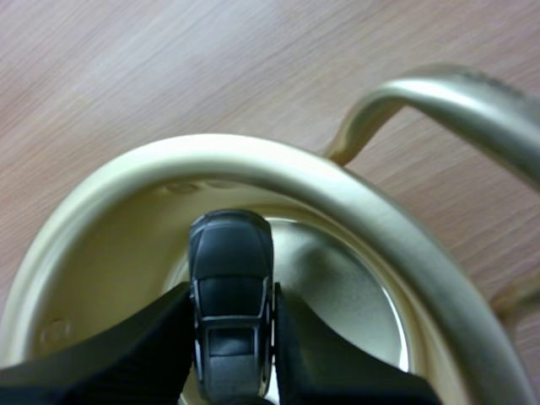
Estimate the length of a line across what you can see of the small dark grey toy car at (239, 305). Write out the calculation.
True size ≈ 2.4 cm
Edge pixels: (193, 305), (272, 305)
Apparent size = 272 − 193 = 79 px
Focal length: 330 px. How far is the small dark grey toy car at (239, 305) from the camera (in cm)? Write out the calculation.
Depth = focal length × true size ÷ apparent size = 330 × 2.4 ÷ 79 = 10.0 cm
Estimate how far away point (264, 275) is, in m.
0.10
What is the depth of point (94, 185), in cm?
10.7
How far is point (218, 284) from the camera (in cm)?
9.7
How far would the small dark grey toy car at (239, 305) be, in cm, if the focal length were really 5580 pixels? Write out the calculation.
Depth = focal length × true size ÷ apparent size = 5580 × 2.4 ÷ 79 = 169.5 cm
